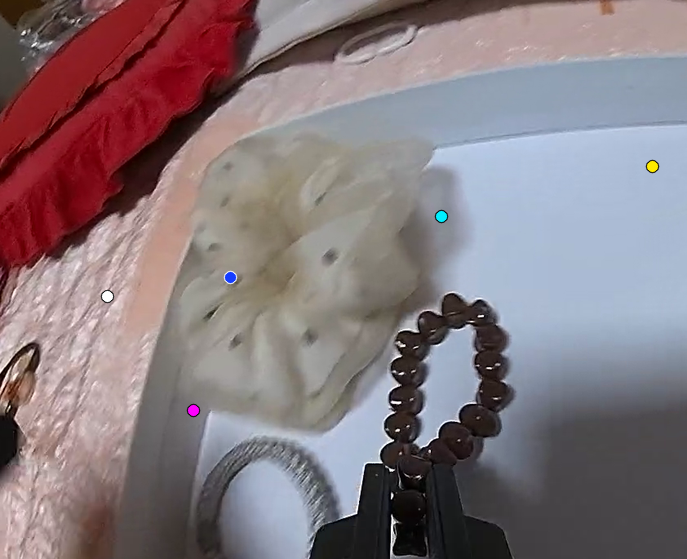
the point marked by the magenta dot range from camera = 187 mm.
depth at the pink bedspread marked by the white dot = 270 mm.
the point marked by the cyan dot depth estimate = 193 mm.
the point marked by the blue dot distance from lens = 181 mm.
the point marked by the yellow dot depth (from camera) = 164 mm.
